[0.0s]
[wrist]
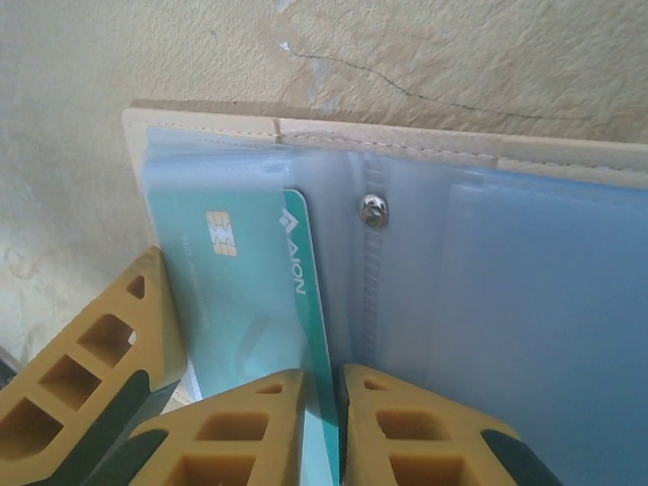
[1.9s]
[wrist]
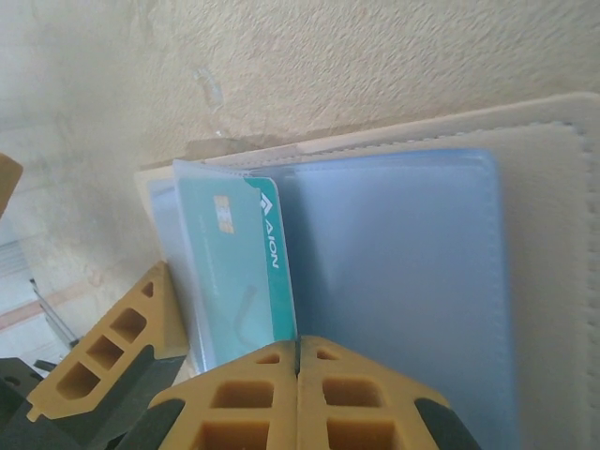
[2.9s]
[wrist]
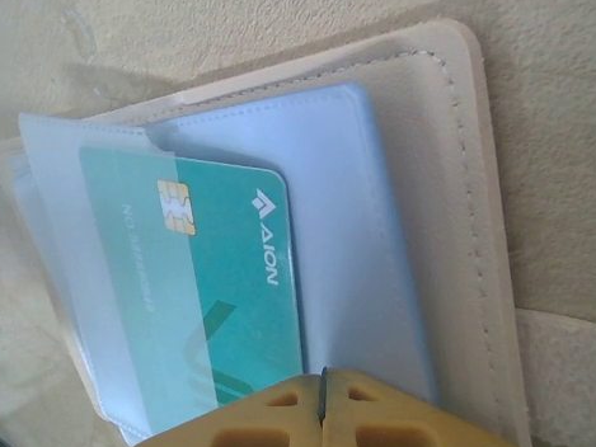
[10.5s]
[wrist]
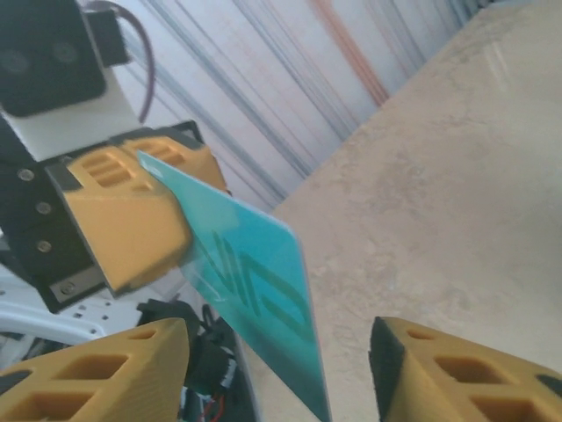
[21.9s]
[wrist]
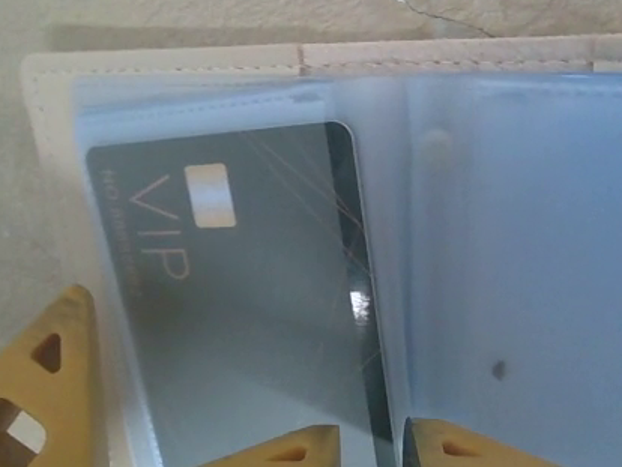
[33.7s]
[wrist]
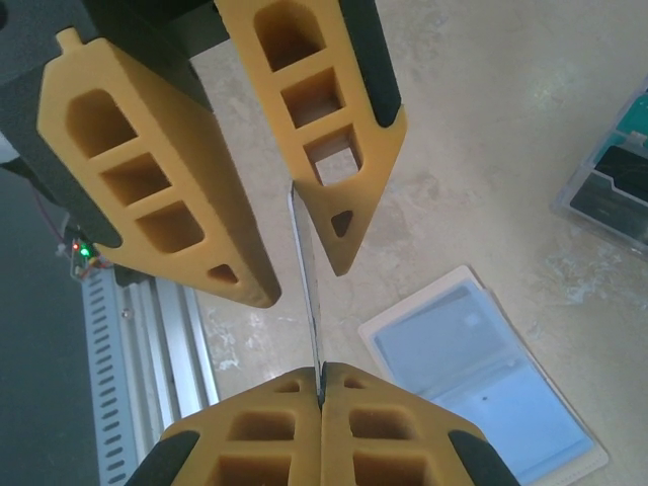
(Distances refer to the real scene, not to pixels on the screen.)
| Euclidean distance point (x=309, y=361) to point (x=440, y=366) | 0.109 m |
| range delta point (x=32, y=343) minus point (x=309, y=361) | 0.092 m |
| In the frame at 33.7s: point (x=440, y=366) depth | 0.307 m |
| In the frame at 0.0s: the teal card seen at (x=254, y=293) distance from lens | 0.097 m |
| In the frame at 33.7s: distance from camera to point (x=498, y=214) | 0.343 m |
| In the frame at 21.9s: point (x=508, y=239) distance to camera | 0.085 m |
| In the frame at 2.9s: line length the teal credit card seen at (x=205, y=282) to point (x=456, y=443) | 0.058 m |
